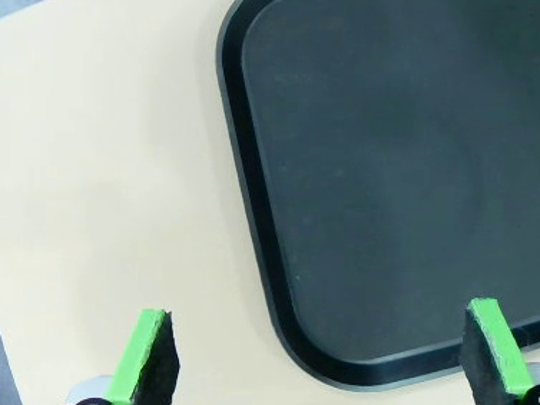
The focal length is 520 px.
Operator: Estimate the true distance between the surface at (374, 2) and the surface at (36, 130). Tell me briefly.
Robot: Roughly 243 millimeters.
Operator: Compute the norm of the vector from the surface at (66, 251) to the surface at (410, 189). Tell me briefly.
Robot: Estimated: 227 millimeters.
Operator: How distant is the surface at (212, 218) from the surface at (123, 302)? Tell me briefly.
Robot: Somewhere around 83 millimeters.
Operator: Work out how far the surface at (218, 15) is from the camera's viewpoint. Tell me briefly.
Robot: It's about 320 millimeters away.
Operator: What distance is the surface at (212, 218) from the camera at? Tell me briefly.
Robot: Its depth is about 321 millimeters.
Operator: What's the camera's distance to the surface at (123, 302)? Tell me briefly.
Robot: It's about 328 millimeters away.
